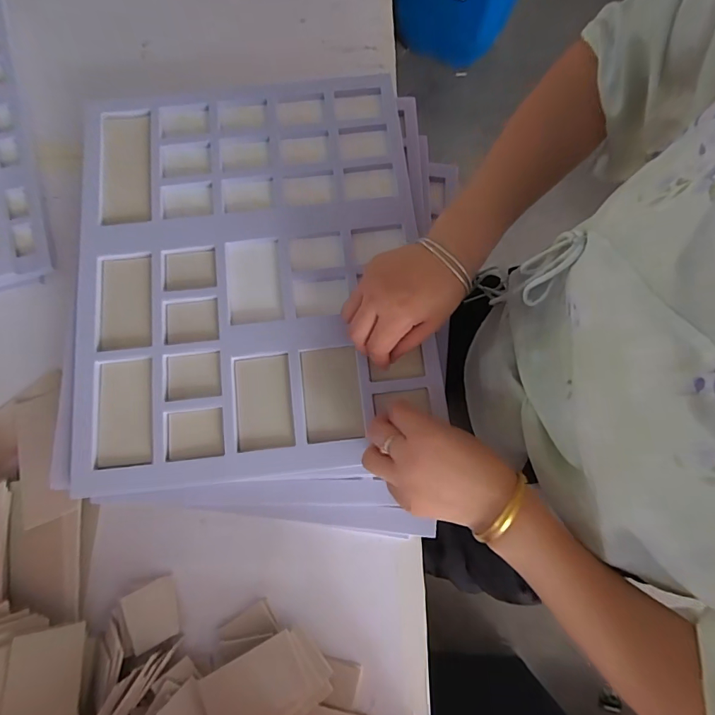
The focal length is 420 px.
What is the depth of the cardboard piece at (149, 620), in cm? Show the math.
Endpoints: (171, 576), (136, 656)
Actual size ≈ 8.6 cm
Size in the image = √((171 − 136)² + (656 − 576)²) = 87 px
Distance from the camera = focal length × actual size ÷ size in the image = 420 × 8.6 ÷ 87 = 41.5 cm
